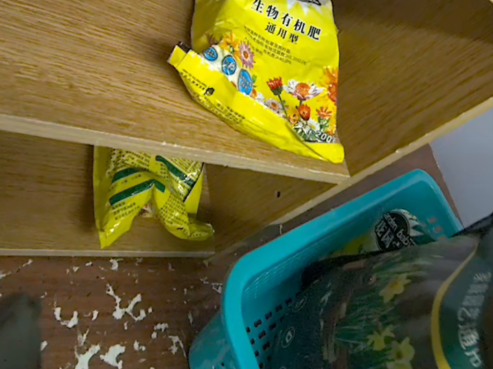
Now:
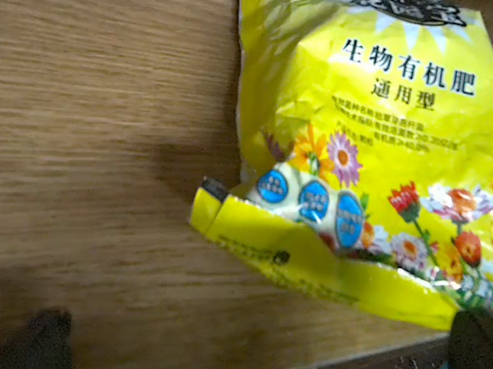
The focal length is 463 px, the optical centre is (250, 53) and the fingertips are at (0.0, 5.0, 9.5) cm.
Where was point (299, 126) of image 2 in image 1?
[225, 31]
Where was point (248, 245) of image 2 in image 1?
[195, 78]
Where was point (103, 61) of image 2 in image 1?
out of view
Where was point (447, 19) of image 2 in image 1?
[311, 0]
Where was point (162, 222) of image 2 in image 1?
[148, 71]
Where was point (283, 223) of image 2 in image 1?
[213, 71]
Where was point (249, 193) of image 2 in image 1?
[199, 53]
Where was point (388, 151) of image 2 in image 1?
[270, 60]
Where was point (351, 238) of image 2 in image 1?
[245, 90]
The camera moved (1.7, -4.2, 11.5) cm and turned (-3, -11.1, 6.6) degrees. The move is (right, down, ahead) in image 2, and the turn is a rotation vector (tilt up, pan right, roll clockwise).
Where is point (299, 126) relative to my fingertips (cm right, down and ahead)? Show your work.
Same point in image 1: (225, 31)
Lens distortion: small
Without the rotation = (225, 31) rotated by (3, 11.1, -6.6) degrees = (311, 4)
Parallax in y = 4 − 126 = -122 px
Pixels from centre = 4 − 53 = -49 px
Depth = (focal length × move down − pixels from centre × move ahead) ÷ parallax = (463 × (-4.2) − (-49) × 11.5) ÷ (-122) = (-1944.6 − (-563.5)) ÷ (-122) = -1381.1 ÷ (-122) = 11.3 cm
Right of the camera = (x − centre x) × depth ÷ focal length = (299 − 250) × 11.3 ÷ 463 = 1.2 cm
Down from the camera = (y − centre y) × depth ÷ focal length = (126 − 53) × 11.3 ÷ 463 = 1.8 cm
From the fingertips = (right, down, depth) − fingertips = (1.2, 1.8, 11.3) − (0.0, 5.0, 9.5) = (1.2, -3.2, 1.8) cm
Would closing now pinch that exact spot? no
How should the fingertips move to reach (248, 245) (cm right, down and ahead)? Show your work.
Same point in image 1: (195, 78)
Lens distortion: small
Without the rotation = (195, 78) rotated by (3, 11.1, -6.6) degrees = (287, 55)
Parallax in y = 55 − 245 = -190 px
Pixels from centre = 55 − 53 = 2 px
Depth = (focal length × move down − pixels from centre × move ahead) ÷ parallax = (463 × (-4.2) − 2 × 11.5) ÷ (-190) = (-1944.6 − 23) ÷ (-190) = -1967.6 ÷ (-190) = 10.4 cm
Right of the camera ≈ -0.1 cm
Down from the camera ≈ 4.0 cm
From the fingertips = (right, down, depth) − fingertips = (-0.1, 4.0, 10.4) − (0.0, 5.0, 9.5) = (-0.1, -1.0, 0.9) cm
Would closing now pinch that exact spot? maybe
